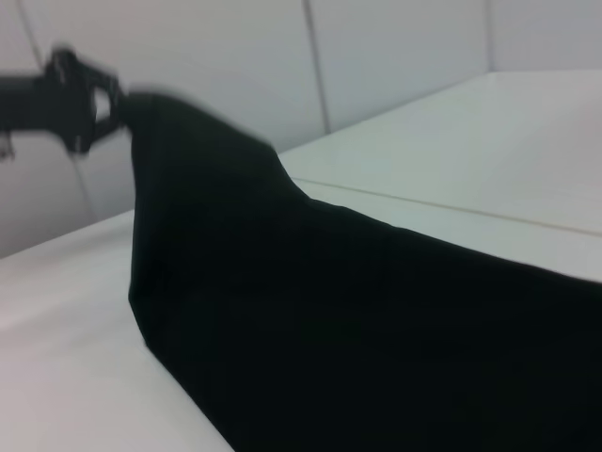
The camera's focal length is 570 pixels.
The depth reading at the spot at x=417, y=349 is 35.0cm.
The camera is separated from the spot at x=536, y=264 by 42.1cm.
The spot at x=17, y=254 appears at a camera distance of 71.3cm.
